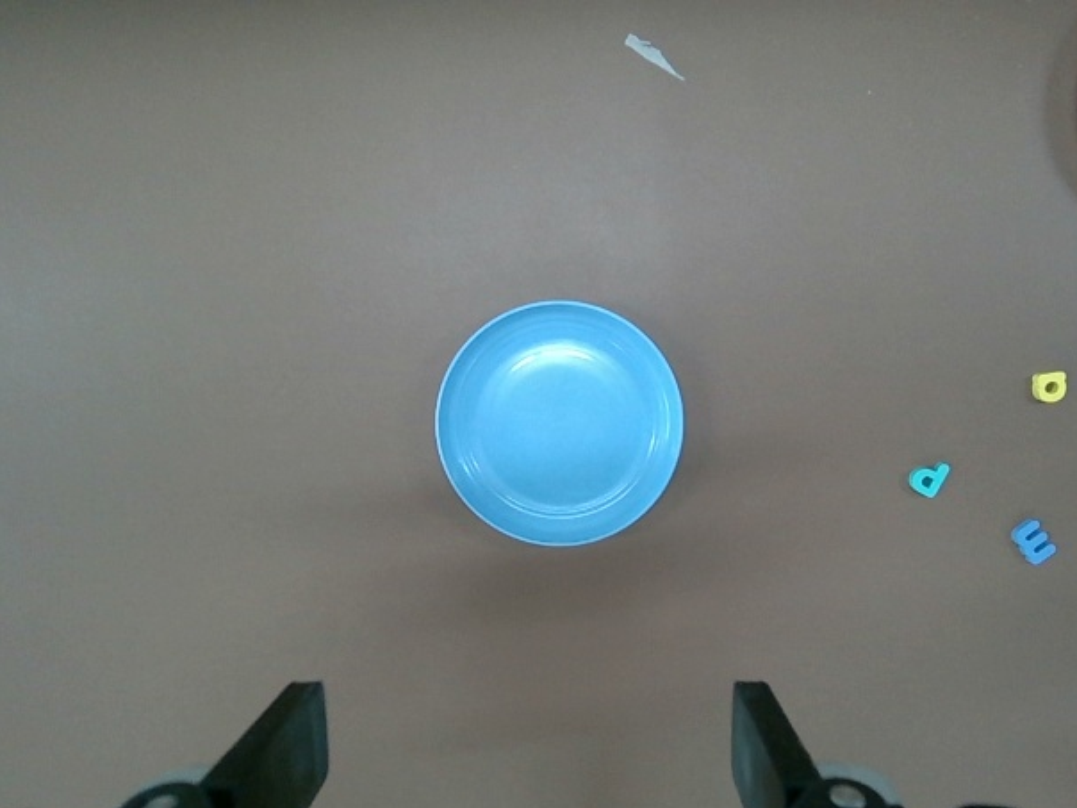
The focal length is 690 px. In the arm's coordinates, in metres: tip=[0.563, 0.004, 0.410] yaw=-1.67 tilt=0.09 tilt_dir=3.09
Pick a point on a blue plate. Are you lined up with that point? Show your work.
Blue plate: at (559, 420)
Where the gripper would land: (559, 422)
Gap right in the image: about 0.000 m
Gap up in the image: about 0.002 m
Image right, in the arm's axes = (cos(yaw), sin(yaw)) = (cos(-1.67), sin(-1.67)) = (-0.099, -0.995)
Image up, in the arm's axes = (-sin(yaw), cos(yaw)) = (0.995, -0.099)
Move = gap right * image right + gap up * image up = 0.000 * (-0.099, -0.995) + 0.002 * (0.995, -0.099) = (0.002, 0.000) m
New position = tip + move = (0.563, 0.004) + (0.002, 0.000) = (0.565, 0.004) m
Length of the move = sqrt(0.002^2 + 0.000^2) = 0.002 m
Lined up (within 0.02 m)? 0.002 < 0.02, so yes
